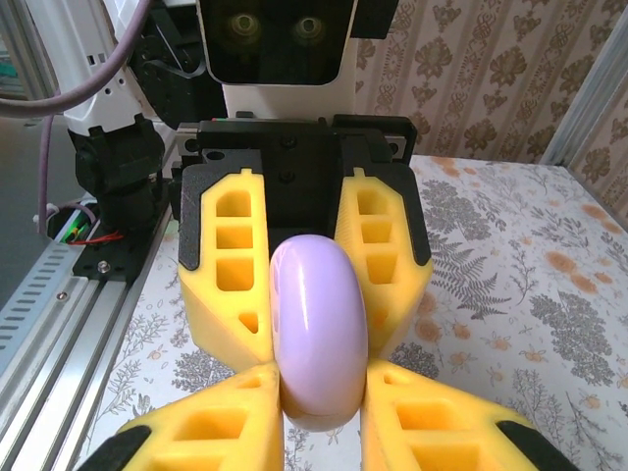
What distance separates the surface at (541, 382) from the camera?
Around 39.2 cm.

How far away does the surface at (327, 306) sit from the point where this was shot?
8.1 cm from the camera.

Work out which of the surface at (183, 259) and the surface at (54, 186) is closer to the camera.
The surface at (183, 259) is in front.

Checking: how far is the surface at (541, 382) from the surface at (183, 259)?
Around 41.7 cm.

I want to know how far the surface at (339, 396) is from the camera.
The camera is 8.0 cm from the surface at (339, 396).

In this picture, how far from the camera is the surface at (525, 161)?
Estimated at 83.4 cm.

